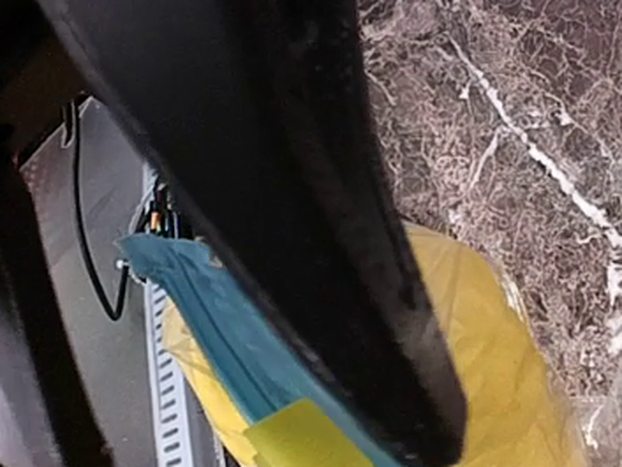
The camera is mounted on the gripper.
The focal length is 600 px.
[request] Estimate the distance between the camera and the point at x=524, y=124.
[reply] 31.8cm.
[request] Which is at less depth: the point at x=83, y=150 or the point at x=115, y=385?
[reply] The point at x=115, y=385.
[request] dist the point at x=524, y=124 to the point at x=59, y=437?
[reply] 29.5cm.
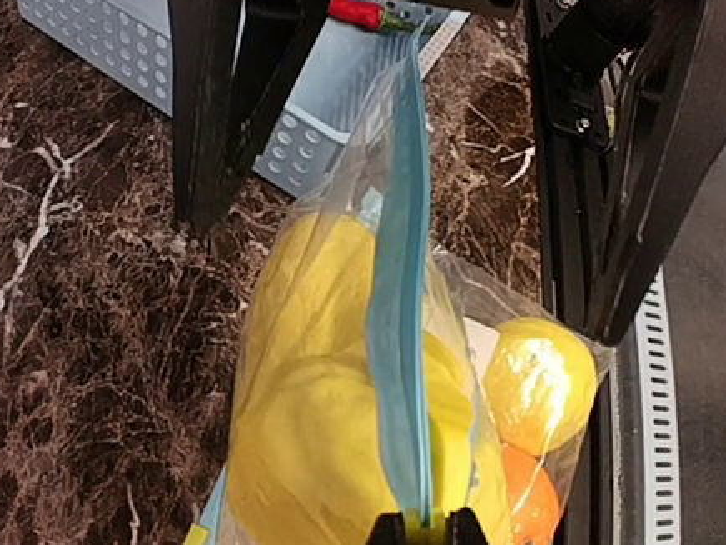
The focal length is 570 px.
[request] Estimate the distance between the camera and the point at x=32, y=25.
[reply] 34.1cm.
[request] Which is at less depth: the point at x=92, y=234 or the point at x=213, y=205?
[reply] The point at x=213, y=205.
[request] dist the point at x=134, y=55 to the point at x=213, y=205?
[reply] 25.2cm.
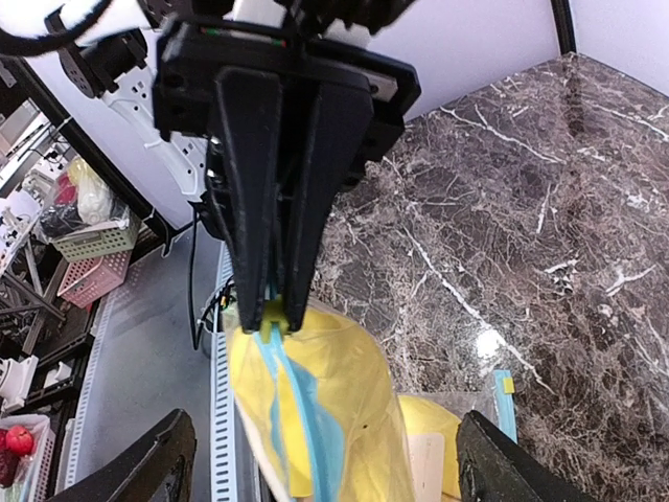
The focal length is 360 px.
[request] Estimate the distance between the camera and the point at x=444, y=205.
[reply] 45.7cm.
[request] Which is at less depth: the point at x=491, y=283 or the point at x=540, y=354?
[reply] The point at x=540, y=354.
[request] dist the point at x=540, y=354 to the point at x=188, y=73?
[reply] 33.9cm.
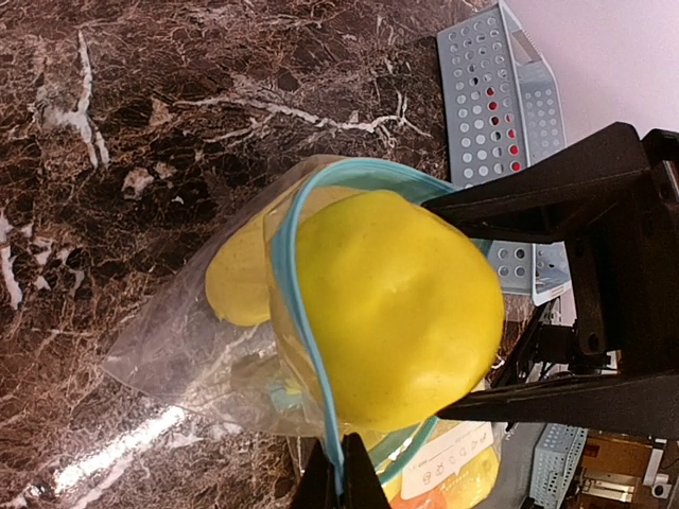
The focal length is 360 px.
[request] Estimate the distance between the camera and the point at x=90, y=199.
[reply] 13.5cm.
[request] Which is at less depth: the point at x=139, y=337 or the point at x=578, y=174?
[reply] The point at x=578, y=174.
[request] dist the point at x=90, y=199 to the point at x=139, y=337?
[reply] 6.6cm.
